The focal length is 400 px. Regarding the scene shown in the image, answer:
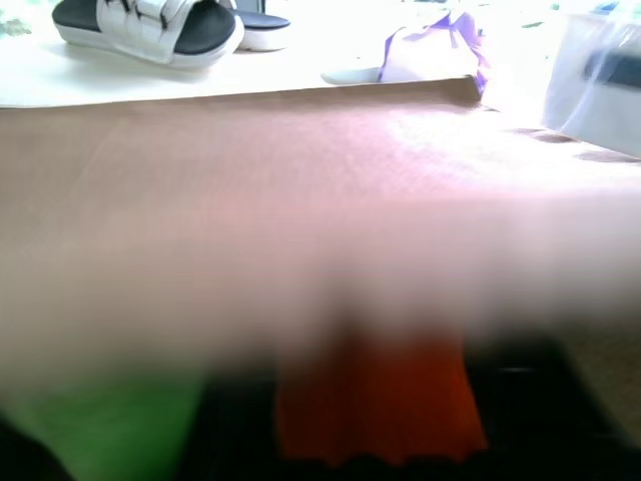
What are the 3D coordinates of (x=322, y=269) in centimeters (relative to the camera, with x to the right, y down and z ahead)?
(0.1, 0.4, 6.2)

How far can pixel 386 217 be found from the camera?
7.3cm

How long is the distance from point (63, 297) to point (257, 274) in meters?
0.031

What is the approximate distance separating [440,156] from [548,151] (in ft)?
0.096

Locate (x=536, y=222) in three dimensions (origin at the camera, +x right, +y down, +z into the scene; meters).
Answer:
(0.039, -0.003, 0.069)

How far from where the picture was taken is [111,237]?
0.238 ft

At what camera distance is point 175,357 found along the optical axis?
53 mm

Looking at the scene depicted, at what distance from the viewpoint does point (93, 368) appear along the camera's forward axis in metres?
0.052

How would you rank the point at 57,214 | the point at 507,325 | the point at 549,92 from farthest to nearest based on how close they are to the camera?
the point at 549,92, the point at 57,214, the point at 507,325

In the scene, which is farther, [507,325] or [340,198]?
[340,198]

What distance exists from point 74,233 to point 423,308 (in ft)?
0.219

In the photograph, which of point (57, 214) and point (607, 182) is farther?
point (57, 214)

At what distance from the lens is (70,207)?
4.55 inches

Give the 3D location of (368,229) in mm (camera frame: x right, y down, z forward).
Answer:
(9, -2, 70)

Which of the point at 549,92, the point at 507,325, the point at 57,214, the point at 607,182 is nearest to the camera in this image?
the point at 507,325

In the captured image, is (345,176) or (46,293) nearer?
(46,293)

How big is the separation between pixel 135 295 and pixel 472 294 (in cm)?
5.1

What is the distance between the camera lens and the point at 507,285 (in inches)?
2.30

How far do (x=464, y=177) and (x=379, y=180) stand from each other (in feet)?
0.067

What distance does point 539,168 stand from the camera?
3.37 inches

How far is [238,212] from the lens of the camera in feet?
0.253

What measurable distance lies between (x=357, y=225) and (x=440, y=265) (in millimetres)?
16

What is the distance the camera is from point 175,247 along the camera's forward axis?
69 mm
